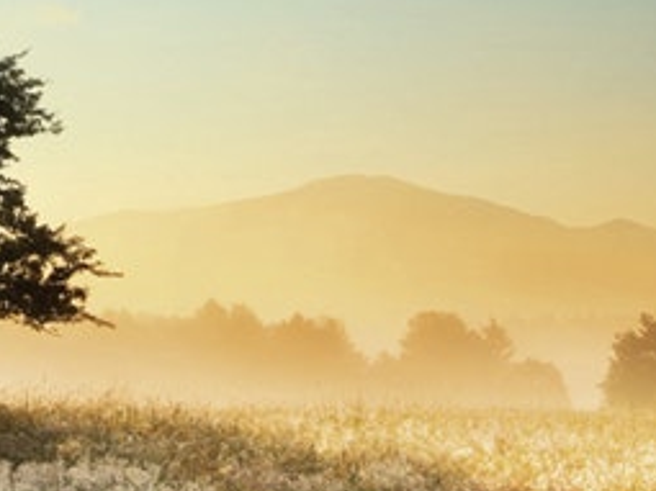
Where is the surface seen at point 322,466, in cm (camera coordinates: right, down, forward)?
(-17, 236, 1491)

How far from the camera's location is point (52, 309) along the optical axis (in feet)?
67.6

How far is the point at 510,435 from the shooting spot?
69.2ft

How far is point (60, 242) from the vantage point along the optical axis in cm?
2053

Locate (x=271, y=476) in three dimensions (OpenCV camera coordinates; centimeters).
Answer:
(-63, 220, 1324)

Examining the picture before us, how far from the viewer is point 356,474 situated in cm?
1399

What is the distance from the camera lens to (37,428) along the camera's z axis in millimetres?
17348

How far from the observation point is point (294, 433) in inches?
736

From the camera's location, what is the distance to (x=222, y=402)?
24.8 meters

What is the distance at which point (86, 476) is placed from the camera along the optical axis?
39.2 feet

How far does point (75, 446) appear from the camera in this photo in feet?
50.1

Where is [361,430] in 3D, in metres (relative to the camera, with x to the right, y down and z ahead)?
(0.33, 2.67, 20.29)
